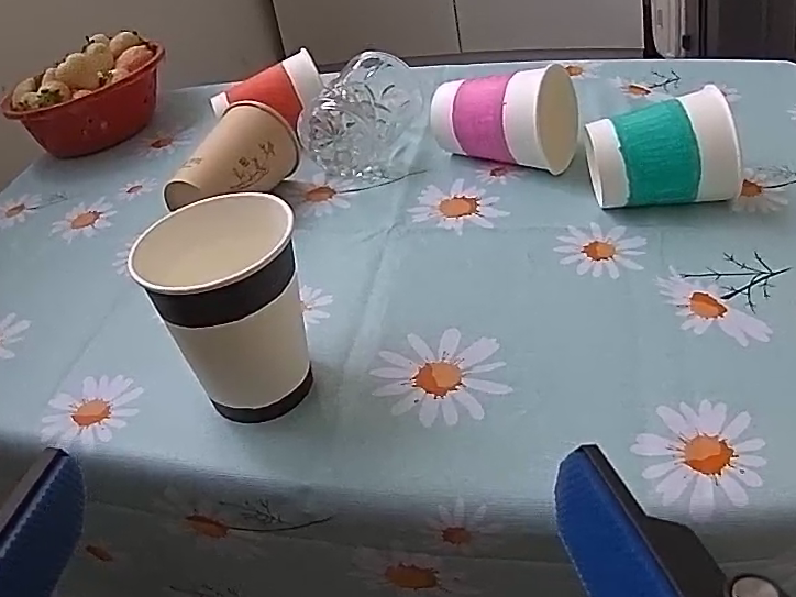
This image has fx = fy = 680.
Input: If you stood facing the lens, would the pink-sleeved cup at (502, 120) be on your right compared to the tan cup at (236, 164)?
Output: no
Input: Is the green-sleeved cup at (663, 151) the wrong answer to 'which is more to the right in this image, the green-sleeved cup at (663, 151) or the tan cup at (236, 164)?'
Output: no
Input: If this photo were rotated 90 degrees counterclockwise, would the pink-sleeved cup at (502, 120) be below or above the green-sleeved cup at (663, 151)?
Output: below
